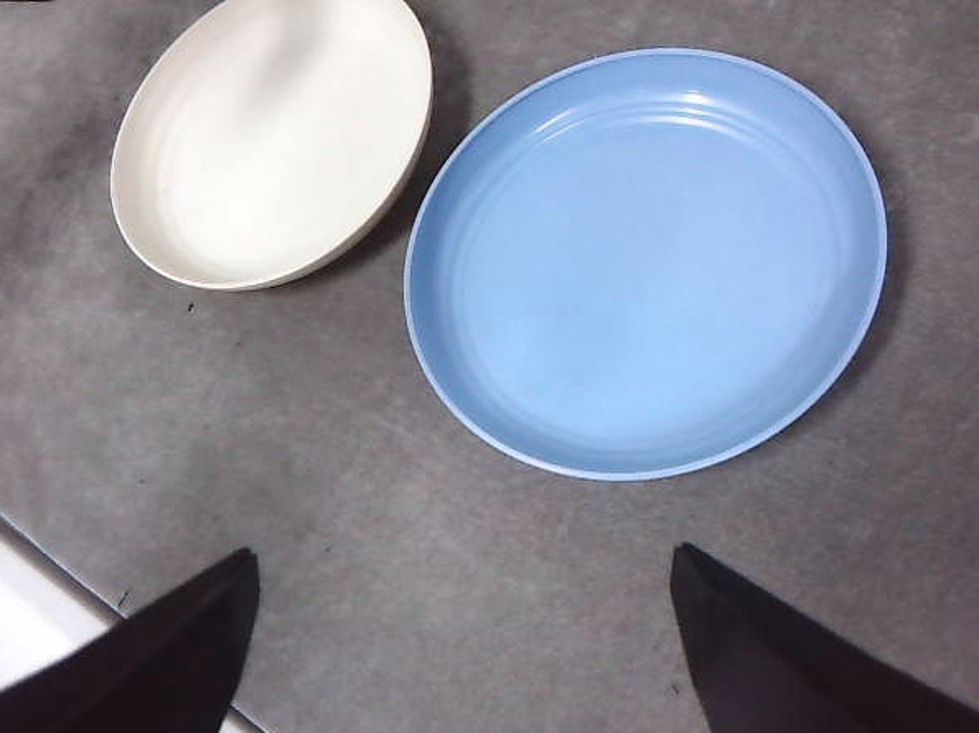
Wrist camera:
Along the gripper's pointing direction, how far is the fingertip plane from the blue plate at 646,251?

0.232 metres

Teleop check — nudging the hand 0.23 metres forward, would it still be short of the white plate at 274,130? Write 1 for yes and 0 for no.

1

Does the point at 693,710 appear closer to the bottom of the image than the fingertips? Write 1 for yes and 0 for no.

1

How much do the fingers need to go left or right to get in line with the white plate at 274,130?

0.108 metres to the left

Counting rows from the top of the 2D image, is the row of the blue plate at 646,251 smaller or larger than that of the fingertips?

smaller

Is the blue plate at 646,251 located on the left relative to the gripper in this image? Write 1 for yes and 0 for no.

0

